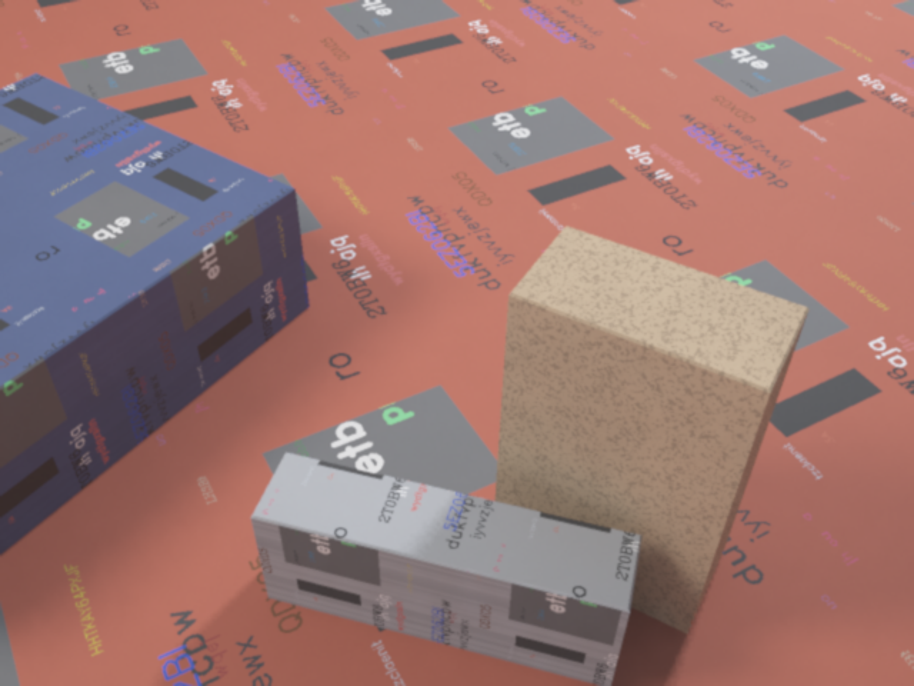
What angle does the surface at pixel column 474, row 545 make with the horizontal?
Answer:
about 0 degrees
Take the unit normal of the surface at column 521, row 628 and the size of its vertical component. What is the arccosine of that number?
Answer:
about 90 degrees
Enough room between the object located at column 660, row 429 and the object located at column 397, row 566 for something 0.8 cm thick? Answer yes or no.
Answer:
no
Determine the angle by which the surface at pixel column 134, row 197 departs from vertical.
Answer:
about 90 degrees
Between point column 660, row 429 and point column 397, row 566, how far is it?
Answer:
about 10.0 cm
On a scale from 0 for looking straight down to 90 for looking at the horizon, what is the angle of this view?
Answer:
about 47 degrees
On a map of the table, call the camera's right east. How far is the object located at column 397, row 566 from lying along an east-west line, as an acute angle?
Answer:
about 16 degrees
